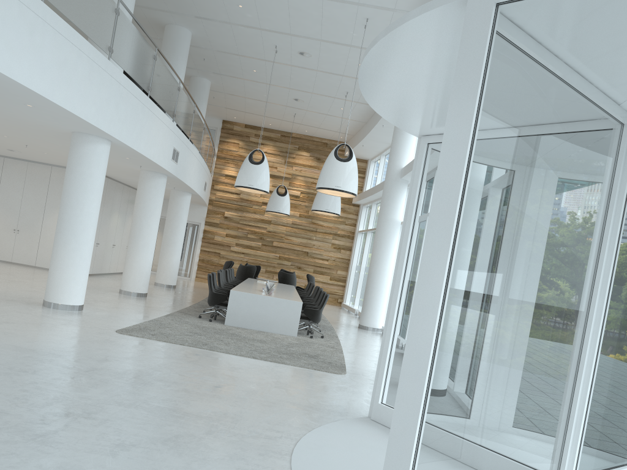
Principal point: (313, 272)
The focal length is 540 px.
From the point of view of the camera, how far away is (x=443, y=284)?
9.24 feet

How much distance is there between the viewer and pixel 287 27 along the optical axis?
12218 mm

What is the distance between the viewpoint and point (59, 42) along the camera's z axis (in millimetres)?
7219

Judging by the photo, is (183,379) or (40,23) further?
(40,23)

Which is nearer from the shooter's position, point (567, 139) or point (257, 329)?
point (567, 139)

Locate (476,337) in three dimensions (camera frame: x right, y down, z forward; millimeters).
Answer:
(806, 321, 2683)

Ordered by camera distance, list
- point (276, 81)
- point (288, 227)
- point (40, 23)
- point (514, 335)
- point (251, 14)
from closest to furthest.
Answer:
point (514, 335), point (40, 23), point (251, 14), point (276, 81), point (288, 227)

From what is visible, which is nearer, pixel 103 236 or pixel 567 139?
pixel 567 139

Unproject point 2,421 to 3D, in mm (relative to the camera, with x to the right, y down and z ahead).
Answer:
(-2319, 1113, 4044)

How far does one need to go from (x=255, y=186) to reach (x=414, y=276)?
8.15m

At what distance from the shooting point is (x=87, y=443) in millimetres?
3915

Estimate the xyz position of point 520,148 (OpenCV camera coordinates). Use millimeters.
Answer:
(1005, -604, 2640)

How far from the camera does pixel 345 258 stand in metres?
22.4

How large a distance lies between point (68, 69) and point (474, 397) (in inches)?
287

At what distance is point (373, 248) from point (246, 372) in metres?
8.69

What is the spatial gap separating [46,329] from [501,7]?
279 inches

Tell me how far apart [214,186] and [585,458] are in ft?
68.8

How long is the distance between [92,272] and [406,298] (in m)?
13.5

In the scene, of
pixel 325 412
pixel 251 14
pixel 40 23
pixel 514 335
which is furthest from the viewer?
pixel 251 14

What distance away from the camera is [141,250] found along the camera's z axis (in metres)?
13.3

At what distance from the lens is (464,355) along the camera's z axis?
271 cm

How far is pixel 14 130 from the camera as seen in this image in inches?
417

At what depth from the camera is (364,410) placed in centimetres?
627
